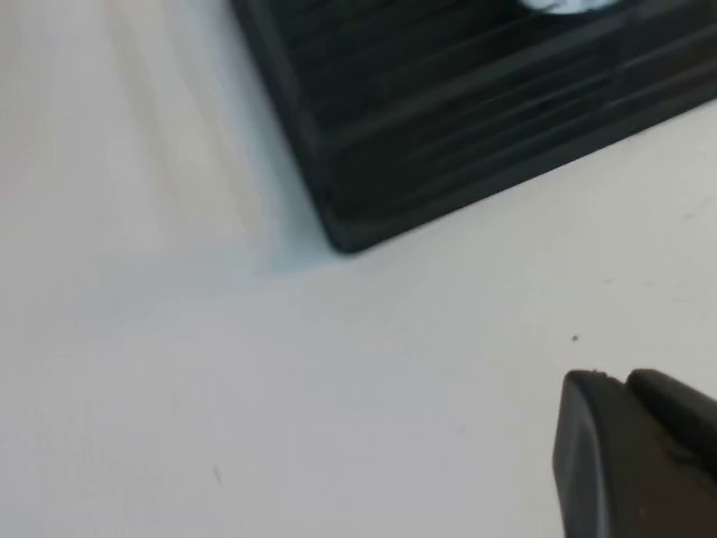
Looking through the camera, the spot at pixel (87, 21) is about 69.5cm away.
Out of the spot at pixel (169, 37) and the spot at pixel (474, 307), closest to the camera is the spot at pixel (474, 307).
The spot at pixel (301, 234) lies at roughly 54.3cm from the camera.
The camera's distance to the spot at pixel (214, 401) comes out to 49.8cm.
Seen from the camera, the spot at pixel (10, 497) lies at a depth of 49.8cm.
